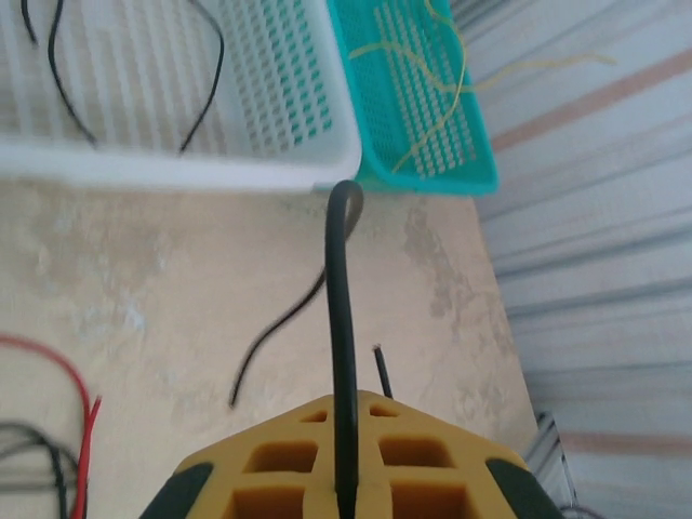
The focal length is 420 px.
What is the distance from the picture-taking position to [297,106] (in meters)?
0.335

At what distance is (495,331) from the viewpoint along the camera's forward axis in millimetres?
645

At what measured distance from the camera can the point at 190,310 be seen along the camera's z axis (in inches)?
11.89

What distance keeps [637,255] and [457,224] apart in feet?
0.882

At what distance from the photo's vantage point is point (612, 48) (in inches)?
24.32

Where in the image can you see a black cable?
[342, 323]

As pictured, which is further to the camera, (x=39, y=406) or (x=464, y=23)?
(x=464, y=23)

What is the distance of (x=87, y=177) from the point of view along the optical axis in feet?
0.572

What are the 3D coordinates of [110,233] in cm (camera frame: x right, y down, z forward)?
(-15.2, -1.6, 27.5)

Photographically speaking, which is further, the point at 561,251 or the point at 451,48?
the point at 561,251

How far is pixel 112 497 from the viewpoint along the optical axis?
9.44 inches

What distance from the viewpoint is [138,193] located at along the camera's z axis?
0.295 meters

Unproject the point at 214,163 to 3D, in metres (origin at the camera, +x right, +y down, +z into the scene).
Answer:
(-0.066, -0.048, 0.219)

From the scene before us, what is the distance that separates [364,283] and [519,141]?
44.5 cm

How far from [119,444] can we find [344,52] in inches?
12.54

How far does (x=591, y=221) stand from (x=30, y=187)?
27.82 inches

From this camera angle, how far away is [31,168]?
0.160 m

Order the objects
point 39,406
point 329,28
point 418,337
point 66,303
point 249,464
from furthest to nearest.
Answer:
point 418,337 → point 329,28 → point 66,303 → point 39,406 → point 249,464
